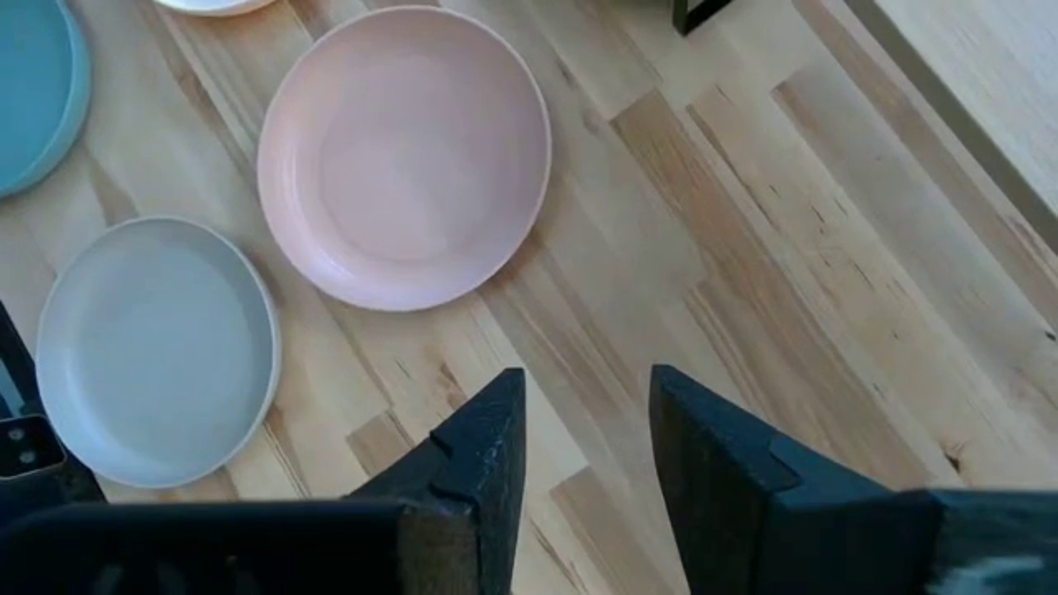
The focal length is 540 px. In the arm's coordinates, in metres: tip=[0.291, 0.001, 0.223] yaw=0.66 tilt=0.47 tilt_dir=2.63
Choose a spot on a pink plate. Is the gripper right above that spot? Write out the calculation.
Pink plate: pixel (405, 154)
Where the gripper would land: (627, 354)
Offset right in the picture: about -0.148 m
Offset up in the picture: about 0.135 m
Picture right, in the arm's axes = (cos(yaw), sin(yaw)) = (cos(0.66), sin(0.66)) = (0.790, 0.613)
Picture up, in the arm's axes = (-sin(yaw), cos(yaw)) = (-0.613, 0.790)
Move = offset right * picture right + offset up * picture up = -0.148 * (0.790, 0.613) + 0.135 * (-0.613, 0.790) = (-0.200, 0.016) m
Goal = tip + move = (0.291, 0.001) + (-0.200, 0.016) = (0.091, 0.017) m
Length of the move = sqrt((-0.200)^2 + 0.016^2) = 0.201 m
Lined up (within 0.02 m)? 0.201 >= 0.02, so no
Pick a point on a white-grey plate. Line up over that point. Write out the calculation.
White-grey plate: pixel (159, 328)
Where the gripper would land: (627, 354)
Offset right in the picture: about -0.335 m
Offset up in the picture: about 0.017 m
Picture right, in the arm's axes = (cos(yaw), sin(yaw)) = (cos(0.66), sin(0.66)) = (0.790, 0.613)
Picture up, in the arm's axes = (-sin(yaw), cos(yaw)) = (-0.613, 0.790)
Move = offset right * picture right + offset up * picture up = -0.335 * (0.790, 0.613) + 0.017 * (-0.613, 0.790) = (-0.275, -0.192) m
Goal = tip + move = (0.291, 0.001) + (-0.275, -0.192) = (0.016, -0.191) m
Length of the move = sqrt((-0.275)^2 + (-0.192)^2) = 0.335 m
Lined up already (within 0.02 m)? 0.335 >= 0.02, so no
